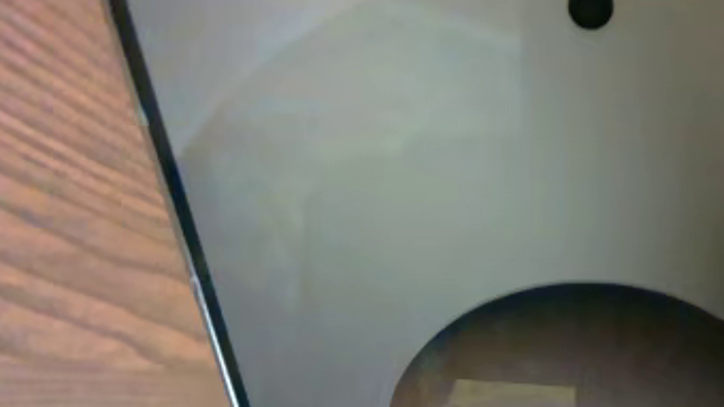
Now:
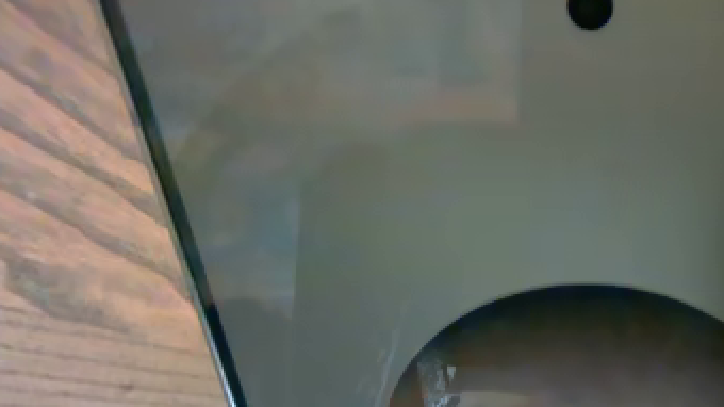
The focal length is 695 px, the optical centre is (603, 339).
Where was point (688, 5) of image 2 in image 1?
moved
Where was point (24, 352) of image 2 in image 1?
out of view
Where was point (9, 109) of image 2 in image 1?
out of view
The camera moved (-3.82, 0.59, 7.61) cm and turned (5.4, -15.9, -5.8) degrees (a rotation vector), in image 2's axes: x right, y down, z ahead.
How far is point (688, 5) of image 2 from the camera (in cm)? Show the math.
In image 1: it moved, so can't triangulate
Depth ≈ 5.2 cm
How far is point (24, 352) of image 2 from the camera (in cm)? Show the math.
In image 1: out of view, so can't triangulate
Depth ≈ 18.1 cm
